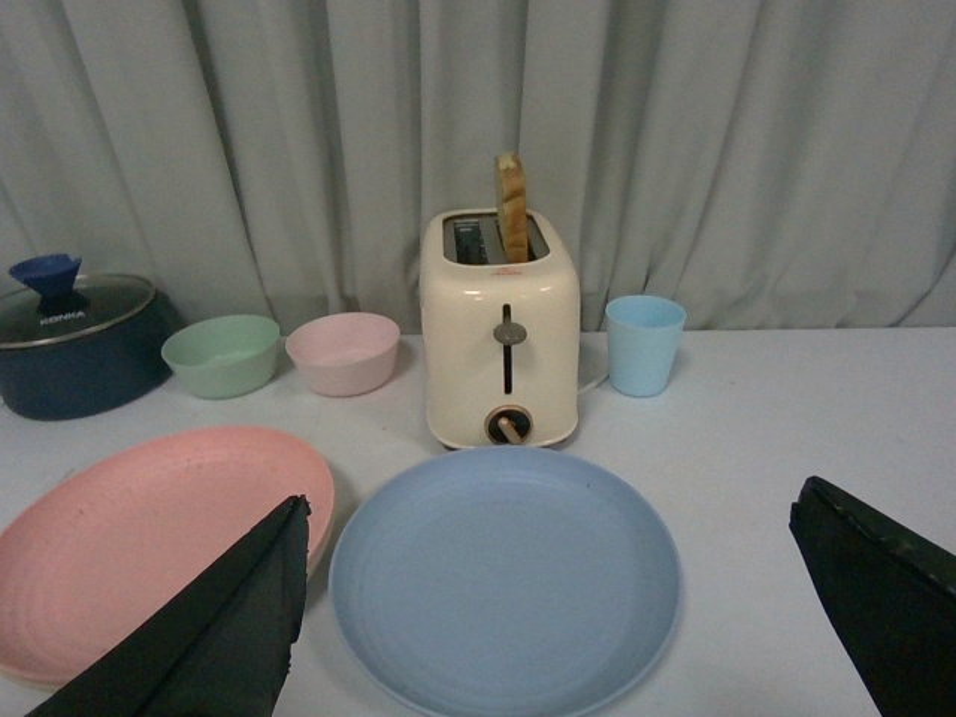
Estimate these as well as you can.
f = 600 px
Horizontal move in the image needed to bring the pink plate at (124, 534) to the light blue plate at (505, 578): right.
Carrying the toaster at (499, 320) to the pink plate at (124, 534) means a horizontal move to the left in the frame.
The vertical direction in the picture that takes the light blue plate at (505, 578) to the toaster at (499, 320) is up.
The way the pink plate at (124, 534) must go, vertically in the frame, to land at the toaster at (499, 320) is up.
